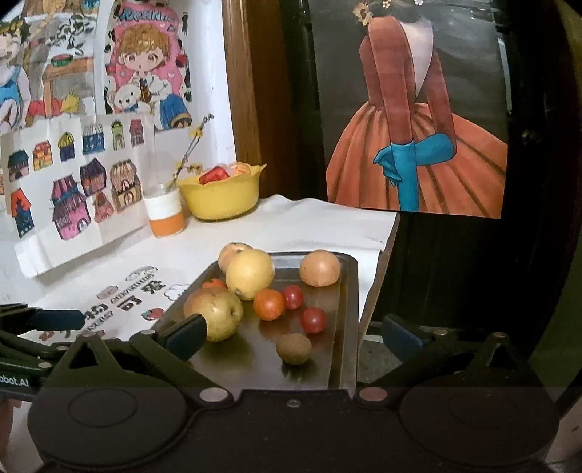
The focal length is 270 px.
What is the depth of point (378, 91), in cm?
68.3
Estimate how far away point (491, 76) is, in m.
0.51
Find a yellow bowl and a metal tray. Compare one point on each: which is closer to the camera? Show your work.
Yellow bowl: at (229, 197), depth ≈ 55.8 cm
Metal tray: at (243, 362), depth ≈ 22.1 cm
Compare the depths: 22.1 < 55.8
Closer to the camera: metal tray
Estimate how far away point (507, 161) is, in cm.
60.6
